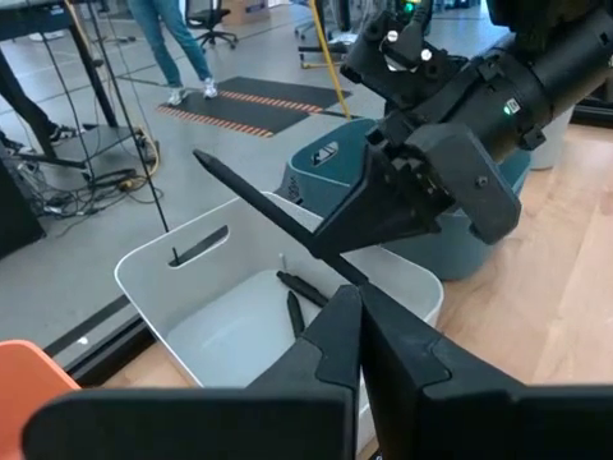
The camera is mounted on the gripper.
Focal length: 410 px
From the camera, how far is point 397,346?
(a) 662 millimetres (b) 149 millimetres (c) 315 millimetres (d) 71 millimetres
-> (d) 71 millimetres
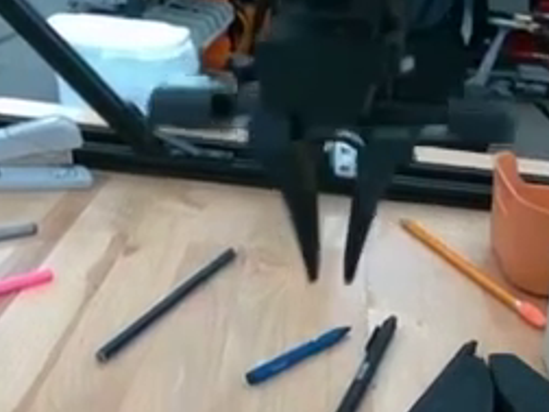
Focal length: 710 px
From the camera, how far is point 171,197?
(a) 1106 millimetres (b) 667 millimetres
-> (b) 667 millimetres
